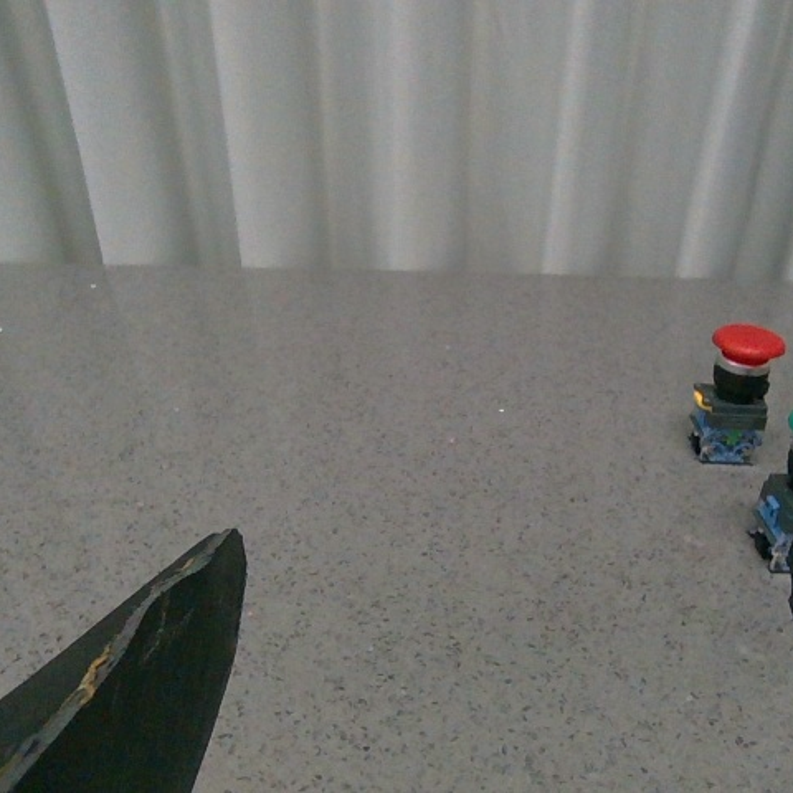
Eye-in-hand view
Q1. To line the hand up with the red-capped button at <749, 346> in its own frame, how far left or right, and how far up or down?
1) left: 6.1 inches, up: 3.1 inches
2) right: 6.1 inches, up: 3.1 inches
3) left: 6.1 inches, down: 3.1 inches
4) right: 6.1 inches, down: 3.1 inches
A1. 4) right: 6.1 inches, down: 3.1 inches

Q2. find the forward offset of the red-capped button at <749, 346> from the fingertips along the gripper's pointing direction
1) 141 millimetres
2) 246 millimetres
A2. 2) 246 millimetres

